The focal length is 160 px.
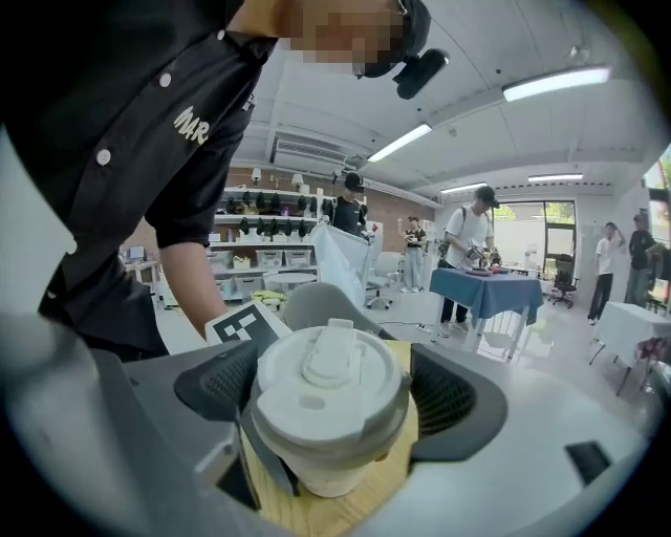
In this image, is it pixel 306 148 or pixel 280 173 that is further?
pixel 280 173

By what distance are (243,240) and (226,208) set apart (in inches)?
24.76

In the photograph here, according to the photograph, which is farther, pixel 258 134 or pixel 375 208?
pixel 375 208

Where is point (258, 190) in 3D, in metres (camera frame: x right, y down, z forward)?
(-1.220, -1.227, 2.291)

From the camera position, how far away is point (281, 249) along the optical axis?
2714mm

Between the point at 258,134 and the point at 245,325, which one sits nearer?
the point at 245,325

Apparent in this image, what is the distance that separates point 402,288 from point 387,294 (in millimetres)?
553

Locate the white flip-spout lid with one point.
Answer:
[314,404]

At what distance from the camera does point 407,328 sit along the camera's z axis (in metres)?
1.81

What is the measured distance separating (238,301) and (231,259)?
2.293 ft

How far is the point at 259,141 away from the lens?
230.1cm

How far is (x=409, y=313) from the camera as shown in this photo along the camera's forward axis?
2276mm

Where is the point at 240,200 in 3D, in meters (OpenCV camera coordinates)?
(-1.575, -1.105, 2.354)

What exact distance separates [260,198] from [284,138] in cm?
112.9

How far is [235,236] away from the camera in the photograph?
2.47 meters

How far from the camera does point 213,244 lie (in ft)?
7.12

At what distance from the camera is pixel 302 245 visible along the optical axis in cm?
282.7

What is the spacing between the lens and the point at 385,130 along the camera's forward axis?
208.1cm
